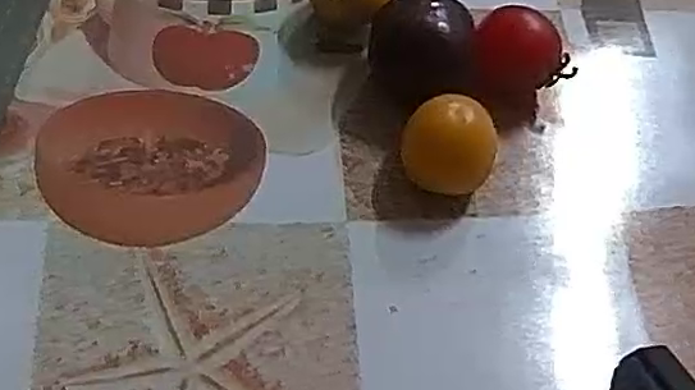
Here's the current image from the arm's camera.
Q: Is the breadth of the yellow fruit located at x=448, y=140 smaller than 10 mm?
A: no
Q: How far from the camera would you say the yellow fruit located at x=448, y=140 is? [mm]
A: 166 mm
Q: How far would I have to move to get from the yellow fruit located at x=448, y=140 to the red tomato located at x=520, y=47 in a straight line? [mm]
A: 35 mm
